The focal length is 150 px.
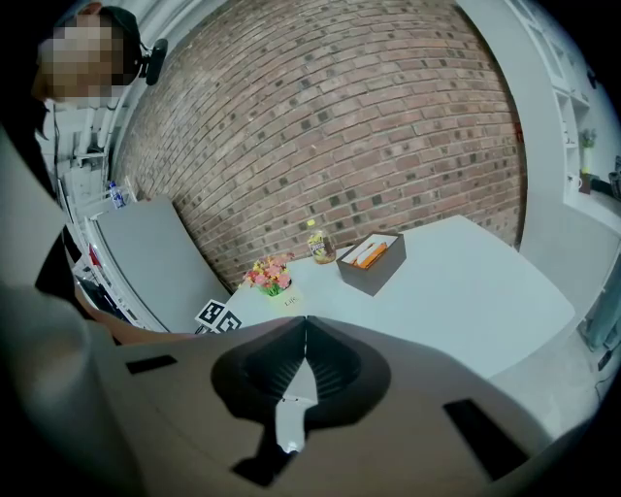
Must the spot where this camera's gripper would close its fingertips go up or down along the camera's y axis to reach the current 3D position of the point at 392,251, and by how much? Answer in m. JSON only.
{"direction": "up", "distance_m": 0.033}

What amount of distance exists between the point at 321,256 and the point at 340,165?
1.326ft

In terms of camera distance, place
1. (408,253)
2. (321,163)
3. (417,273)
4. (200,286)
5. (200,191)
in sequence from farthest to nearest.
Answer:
(200,286) > (200,191) > (321,163) > (408,253) > (417,273)

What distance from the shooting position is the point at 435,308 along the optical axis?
269 mm

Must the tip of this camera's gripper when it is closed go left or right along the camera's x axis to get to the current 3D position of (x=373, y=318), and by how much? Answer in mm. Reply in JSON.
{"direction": "right", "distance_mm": 168}

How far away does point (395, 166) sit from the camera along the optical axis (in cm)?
52.9

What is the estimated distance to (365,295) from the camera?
0.41 meters

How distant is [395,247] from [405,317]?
20.8 centimetres

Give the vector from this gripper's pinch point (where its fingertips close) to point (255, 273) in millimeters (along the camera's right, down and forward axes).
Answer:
(-164, 36, 341)

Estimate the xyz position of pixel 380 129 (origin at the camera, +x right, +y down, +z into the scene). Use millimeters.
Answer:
(292, -474, 474)

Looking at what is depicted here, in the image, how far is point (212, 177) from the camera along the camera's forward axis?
0.70m

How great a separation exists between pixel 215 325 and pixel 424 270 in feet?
1.87

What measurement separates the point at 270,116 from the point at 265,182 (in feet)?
1.00

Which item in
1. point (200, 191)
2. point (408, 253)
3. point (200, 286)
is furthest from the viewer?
point (200, 286)

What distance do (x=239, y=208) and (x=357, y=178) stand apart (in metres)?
0.63

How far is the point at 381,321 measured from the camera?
314 mm

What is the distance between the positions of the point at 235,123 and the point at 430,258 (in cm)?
100.5

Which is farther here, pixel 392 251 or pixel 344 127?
pixel 344 127

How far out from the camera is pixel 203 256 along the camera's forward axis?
101.2 cm

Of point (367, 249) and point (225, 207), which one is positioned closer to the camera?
point (367, 249)

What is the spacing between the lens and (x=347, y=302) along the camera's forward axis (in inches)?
16.45

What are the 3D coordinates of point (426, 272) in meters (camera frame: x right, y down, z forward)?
(0.350, 0.081, 0.368)

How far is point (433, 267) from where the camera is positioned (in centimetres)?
36.8

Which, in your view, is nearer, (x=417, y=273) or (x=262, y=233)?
(x=417, y=273)

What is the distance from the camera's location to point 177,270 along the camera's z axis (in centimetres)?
73.3

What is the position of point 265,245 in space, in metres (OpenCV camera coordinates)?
(-0.257, -0.001, 0.836)

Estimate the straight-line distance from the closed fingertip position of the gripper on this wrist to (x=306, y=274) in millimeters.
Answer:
559
